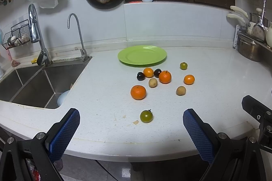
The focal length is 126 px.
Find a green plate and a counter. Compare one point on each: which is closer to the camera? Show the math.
Green plate: at (142, 55), depth ≈ 58.4 cm
Counter: at (214, 62), depth ≈ 48.8 cm
Depths: 48.8 < 58.4
Closer: counter
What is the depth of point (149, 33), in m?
0.65
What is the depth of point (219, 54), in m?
0.56
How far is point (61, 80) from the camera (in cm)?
66.7
